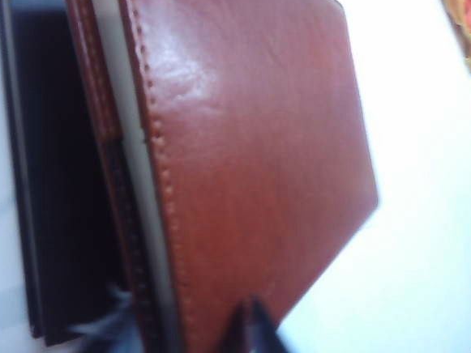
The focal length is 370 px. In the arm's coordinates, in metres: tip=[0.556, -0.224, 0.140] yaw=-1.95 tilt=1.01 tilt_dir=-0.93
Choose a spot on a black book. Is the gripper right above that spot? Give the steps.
Black book: at (52, 191)
Going straight down, the gripper lands at: (193, 306)
Error right in the picture ≈ -0.020 m
Error up in the picture ≈ 0.038 m
Picture right, in the arm's axes = (cos(yaw), sin(yaw)) = (cos(-1.95), sin(-1.95)) = (-0.370, -0.929)
Picture up, in the arm's axes = (-sin(yaw), cos(yaw)) = (0.929, -0.370)
Move = error right × picture right + error up × picture up = -0.020 × (-0.370, -0.929) + 0.038 × (0.929, -0.370) = (0.043, 0.005) m
Target = tip + move = (0.556, -0.224) + (0.043, 0.005) = (0.599, -0.219) m
Distance to move = √(0.043² + 0.005²) = 0.043 m
Lined up (within 0.02 m)? 0.043 ≥ 0.02, so no
